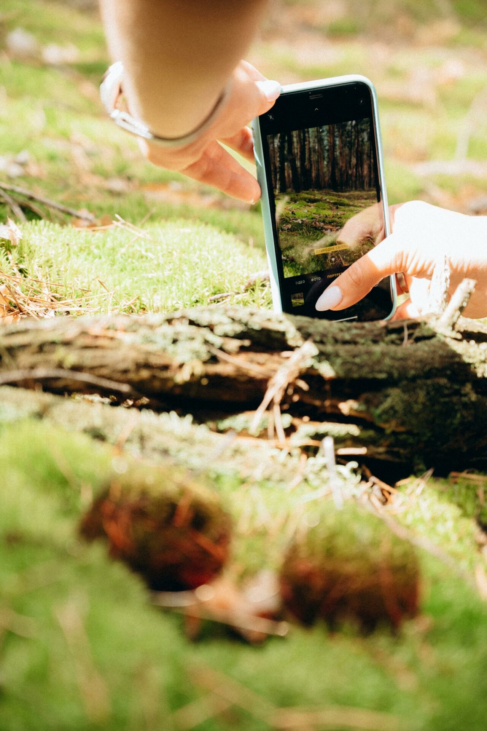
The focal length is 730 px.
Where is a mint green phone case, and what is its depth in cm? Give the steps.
Pixel: (265, 189)
Edge pixels: (280, 310), (337, 77)
Size in pixels = sqrt((337 - 280)**2 + (310 - 77)**2) = 240 px
True size ~ 15.6 cm
Distance from the camera = focal length * true size / size in pixels = 730 * 15.6 / 240 = 47.5 cm
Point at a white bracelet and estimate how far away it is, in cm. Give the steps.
Pixel: (138, 125)
Edge pixels: (100, 96), (205, 131)
Size in pixels = sqrt((205 - 100)**2 + (131 - 96)**2) = 111 px
True size ~ 5.9 cm
Distance from the camera = focal length * true size / size in pixels = 730 * 5.9 / 111 = 38.8 cm
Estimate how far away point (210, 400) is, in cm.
38.0
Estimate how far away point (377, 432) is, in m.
0.387
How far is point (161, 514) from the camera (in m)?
0.304
